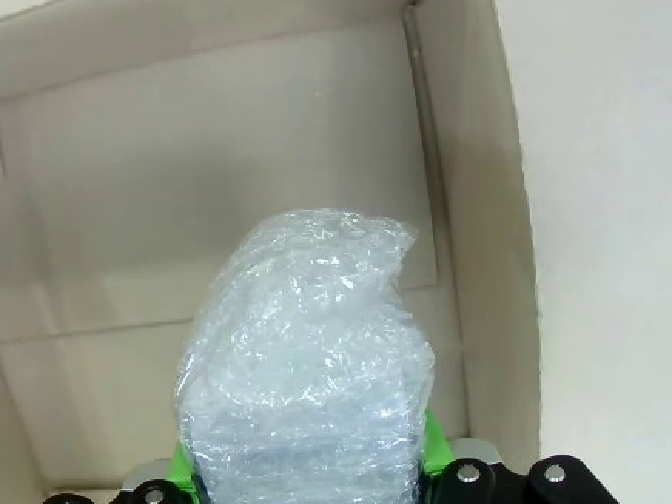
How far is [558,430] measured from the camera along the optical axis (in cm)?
16.7

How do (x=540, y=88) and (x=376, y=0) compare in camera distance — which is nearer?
(x=540, y=88)

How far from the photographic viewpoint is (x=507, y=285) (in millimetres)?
182

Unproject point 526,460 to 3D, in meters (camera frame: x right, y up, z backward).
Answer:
(0.070, -0.074, -0.185)

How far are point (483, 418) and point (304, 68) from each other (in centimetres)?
17.6

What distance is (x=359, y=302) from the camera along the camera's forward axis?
4.69 inches

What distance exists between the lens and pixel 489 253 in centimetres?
19.7

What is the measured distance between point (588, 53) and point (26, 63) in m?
0.200

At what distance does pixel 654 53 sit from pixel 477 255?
10.2cm

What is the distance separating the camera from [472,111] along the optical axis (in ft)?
0.597

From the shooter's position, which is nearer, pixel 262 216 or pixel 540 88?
pixel 540 88

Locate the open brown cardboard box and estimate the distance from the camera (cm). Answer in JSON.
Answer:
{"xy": [469, 190], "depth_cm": 20.7}

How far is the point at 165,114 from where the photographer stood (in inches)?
9.59

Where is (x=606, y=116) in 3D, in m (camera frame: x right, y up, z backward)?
(0.078, 0.039, -0.145)

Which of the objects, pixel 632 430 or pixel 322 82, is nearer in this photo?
pixel 632 430

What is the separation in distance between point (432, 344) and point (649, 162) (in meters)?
0.147

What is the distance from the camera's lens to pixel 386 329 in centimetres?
11.4

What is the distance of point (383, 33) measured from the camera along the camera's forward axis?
236mm
